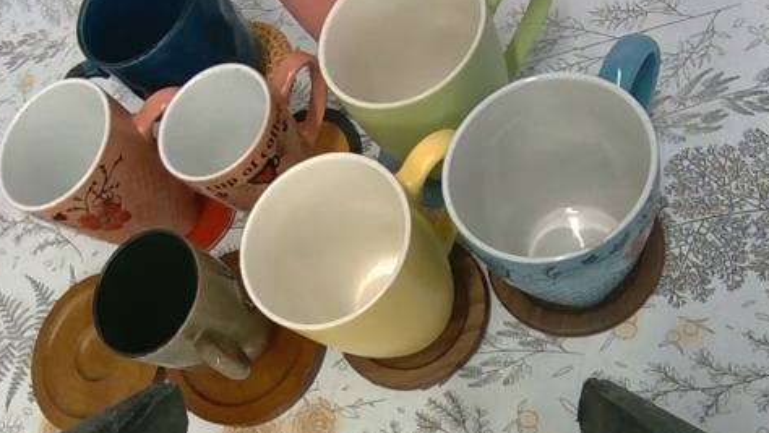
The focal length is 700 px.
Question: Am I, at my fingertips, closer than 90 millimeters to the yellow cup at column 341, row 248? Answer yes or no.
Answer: No

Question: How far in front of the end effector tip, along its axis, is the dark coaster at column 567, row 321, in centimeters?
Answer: 14.1 centimeters

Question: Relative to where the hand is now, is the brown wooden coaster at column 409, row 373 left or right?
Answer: Right

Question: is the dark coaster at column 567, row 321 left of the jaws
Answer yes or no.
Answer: No

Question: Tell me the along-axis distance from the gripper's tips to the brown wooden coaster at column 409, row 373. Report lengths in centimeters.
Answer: 13.4 centimeters

